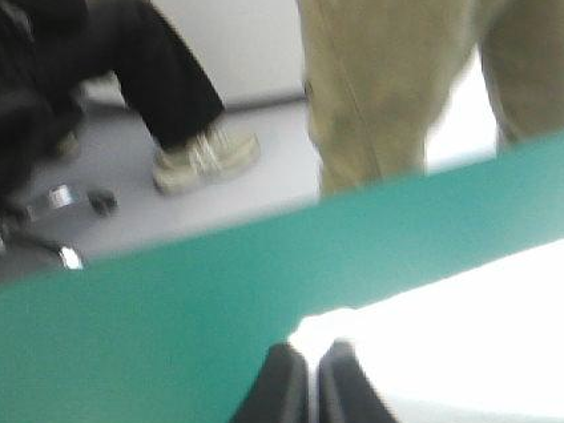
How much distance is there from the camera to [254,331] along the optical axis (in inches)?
15.64

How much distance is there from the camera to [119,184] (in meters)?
2.055

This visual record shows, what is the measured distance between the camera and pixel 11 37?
4.750 feet

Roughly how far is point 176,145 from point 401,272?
1.570m

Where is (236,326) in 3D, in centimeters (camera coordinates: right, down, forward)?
(-2.8, 7.1, 40.4)

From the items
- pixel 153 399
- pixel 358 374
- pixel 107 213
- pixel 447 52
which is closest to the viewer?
pixel 358 374

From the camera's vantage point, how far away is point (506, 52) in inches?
28.43

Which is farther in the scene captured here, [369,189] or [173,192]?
[173,192]

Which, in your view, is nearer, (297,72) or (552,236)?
(552,236)

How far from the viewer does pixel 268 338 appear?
1.286ft

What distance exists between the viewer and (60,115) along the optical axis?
1.552 metres

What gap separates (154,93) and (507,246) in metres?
1.494

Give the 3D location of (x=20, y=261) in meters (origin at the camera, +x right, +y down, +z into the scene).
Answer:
(-0.720, 0.138, 1.858)

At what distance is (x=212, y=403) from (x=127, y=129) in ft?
6.593

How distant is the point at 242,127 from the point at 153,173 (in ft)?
1.080

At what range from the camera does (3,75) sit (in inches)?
54.40

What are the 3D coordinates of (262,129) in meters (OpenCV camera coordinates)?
(-0.061, -0.261, 2.100)

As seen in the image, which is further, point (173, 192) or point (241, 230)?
point (173, 192)

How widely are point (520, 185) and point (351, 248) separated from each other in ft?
0.405

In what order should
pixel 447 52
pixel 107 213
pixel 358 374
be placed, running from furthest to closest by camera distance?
pixel 107 213
pixel 447 52
pixel 358 374

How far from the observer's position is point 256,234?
1.517ft

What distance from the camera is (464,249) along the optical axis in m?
0.410

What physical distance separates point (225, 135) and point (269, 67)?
25.5 cm
